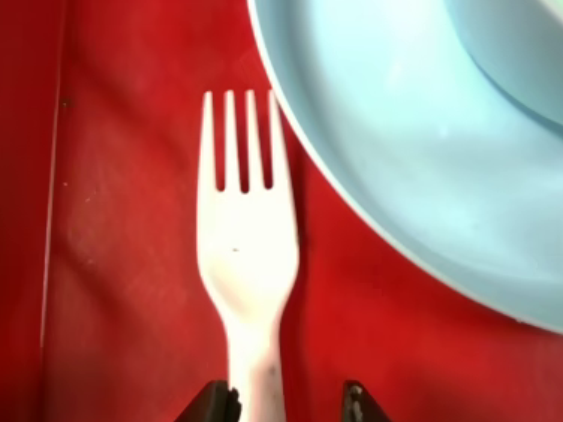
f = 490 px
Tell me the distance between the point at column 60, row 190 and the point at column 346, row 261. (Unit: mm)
About 79 mm apart.
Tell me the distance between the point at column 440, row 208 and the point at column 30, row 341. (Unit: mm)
About 108 mm apart.
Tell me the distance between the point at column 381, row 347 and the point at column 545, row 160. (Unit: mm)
About 62 mm apart.
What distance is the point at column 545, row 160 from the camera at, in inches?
4.7 in or so.
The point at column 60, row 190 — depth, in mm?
Approximately 132 mm.
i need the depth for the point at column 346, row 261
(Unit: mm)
The camera is 126 mm from the point at column 346, row 261.
